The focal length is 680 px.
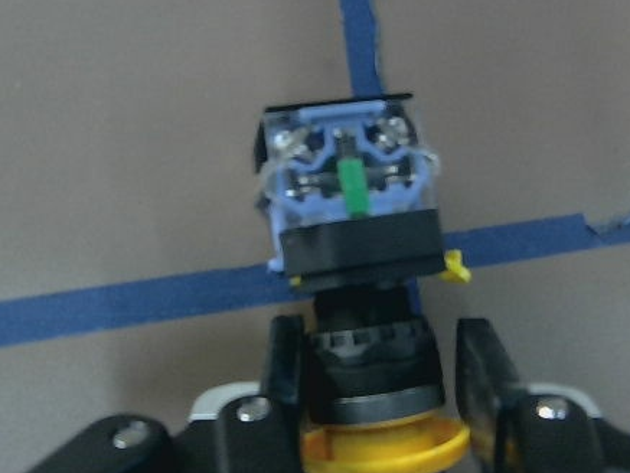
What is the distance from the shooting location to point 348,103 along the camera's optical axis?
0.451 ft

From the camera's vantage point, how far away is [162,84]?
158 millimetres

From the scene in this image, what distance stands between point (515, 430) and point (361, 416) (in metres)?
0.032

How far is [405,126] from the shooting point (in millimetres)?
140

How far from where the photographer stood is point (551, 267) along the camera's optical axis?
0.176 meters

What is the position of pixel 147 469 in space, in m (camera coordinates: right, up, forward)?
(-0.025, -0.035, 0.105)

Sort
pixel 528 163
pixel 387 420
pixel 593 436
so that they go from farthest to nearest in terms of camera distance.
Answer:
pixel 528 163
pixel 387 420
pixel 593 436

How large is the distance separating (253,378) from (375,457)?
39mm

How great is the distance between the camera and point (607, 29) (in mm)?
181

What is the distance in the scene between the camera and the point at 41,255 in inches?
5.98

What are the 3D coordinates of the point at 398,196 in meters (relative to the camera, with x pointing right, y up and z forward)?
(0.017, 0.008, 0.137)

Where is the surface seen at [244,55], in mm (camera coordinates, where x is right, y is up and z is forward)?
(-17, 44, 161)

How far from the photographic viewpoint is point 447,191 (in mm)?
171

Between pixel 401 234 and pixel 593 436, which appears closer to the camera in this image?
pixel 593 436

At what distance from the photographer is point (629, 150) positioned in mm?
181

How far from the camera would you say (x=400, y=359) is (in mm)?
134

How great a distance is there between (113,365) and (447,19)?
0.118 meters

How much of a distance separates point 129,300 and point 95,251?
13mm

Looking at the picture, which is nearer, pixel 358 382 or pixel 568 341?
pixel 358 382

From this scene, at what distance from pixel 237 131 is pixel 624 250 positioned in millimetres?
108

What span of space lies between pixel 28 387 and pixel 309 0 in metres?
0.111

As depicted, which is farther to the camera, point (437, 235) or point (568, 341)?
point (568, 341)

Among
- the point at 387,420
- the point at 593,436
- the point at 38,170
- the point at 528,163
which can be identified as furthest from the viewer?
the point at 528,163
